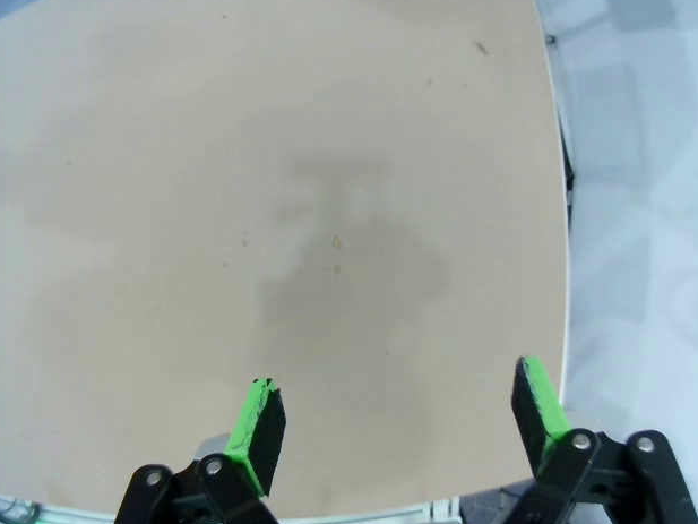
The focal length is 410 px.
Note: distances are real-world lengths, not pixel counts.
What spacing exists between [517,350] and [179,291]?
1.015ft

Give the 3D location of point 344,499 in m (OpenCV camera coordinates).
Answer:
(-0.004, 0.232, 0.359)

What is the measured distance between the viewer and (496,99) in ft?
1.097

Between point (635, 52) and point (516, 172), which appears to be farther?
point (635, 52)

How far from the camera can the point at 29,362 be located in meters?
0.338

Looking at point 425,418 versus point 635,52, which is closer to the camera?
point 425,418

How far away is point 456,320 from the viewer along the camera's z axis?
0.350m

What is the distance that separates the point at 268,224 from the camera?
1.110 feet

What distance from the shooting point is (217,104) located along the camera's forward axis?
32.9cm

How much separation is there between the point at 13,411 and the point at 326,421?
0.371 metres

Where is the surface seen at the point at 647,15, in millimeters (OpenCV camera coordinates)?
(692, -580, 641)

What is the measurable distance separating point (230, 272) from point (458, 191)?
0.675 feet

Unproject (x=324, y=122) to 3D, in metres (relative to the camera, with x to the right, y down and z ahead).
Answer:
(-0.021, -0.117, 0.333)

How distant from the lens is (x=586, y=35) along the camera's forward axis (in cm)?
89.9

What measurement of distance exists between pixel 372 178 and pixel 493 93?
0.137 meters

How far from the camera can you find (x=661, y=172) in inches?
29.46

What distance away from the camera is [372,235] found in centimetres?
34.1

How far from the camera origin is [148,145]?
1.082ft

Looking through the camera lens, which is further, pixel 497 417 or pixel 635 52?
pixel 635 52

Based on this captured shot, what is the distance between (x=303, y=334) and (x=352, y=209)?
0.113 m

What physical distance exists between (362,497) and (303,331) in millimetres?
180
